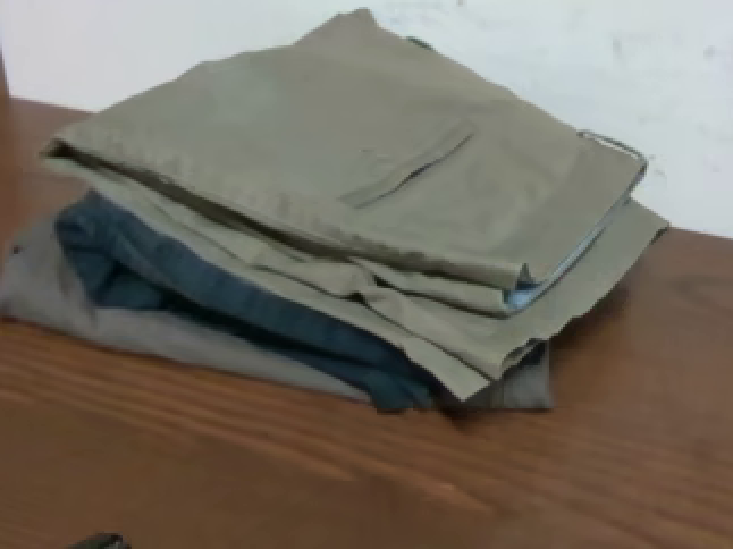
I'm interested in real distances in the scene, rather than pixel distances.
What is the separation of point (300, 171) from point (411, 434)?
0.513 feet

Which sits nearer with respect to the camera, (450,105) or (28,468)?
(28,468)

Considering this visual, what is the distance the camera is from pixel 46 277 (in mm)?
422

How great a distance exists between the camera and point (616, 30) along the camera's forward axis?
1.700 feet

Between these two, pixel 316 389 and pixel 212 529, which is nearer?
pixel 212 529

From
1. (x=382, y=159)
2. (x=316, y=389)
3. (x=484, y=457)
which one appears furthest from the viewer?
(x=382, y=159)

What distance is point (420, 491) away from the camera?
32.3 cm

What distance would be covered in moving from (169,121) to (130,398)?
0.500 ft

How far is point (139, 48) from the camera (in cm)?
65.8

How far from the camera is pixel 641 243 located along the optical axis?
1.411 ft

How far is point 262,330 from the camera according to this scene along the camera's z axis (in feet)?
1.256

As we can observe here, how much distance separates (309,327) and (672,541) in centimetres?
19.3

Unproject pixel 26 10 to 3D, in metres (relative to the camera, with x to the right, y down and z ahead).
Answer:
(-0.277, -0.219, 0.676)

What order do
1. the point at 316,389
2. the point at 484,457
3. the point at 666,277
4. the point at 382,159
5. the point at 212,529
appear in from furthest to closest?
1. the point at 666,277
2. the point at 382,159
3. the point at 316,389
4. the point at 484,457
5. the point at 212,529

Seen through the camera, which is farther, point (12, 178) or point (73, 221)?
point (12, 178)

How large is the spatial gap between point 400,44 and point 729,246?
297 millimetres

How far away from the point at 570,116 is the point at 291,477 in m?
0.364

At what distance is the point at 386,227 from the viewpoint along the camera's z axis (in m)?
0.386

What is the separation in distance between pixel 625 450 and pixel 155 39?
50.7cm

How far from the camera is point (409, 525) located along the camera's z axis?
307 mm

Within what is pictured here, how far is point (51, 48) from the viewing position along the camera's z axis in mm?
687

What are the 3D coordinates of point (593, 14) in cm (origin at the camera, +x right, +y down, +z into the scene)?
(16.4, -18.7, 51.9)

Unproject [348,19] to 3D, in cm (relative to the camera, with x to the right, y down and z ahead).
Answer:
(-1.0, -18.5, 55.4)
